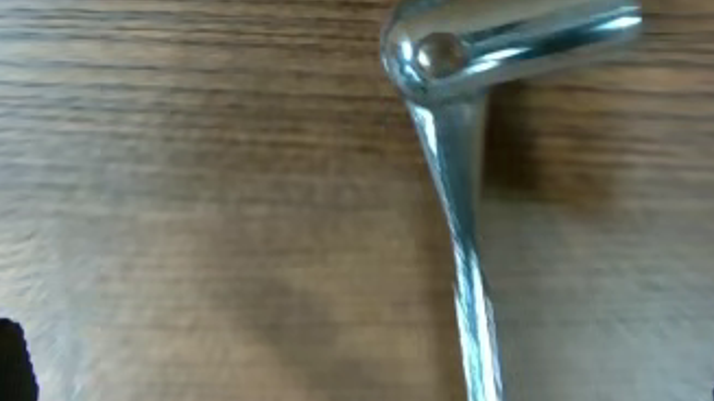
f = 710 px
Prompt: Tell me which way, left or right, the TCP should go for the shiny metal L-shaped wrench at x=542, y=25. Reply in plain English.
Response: With the gripper as reference, the shiny metal L-shaped wrench at x=542, y=25 sits to the right.

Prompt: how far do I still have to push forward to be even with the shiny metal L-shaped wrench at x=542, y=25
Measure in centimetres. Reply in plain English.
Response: Moving straight along its axis, the tool tip reaches the level of the shiny metal L-shaped wrench at x=542, y=25 after 2.6 cm.

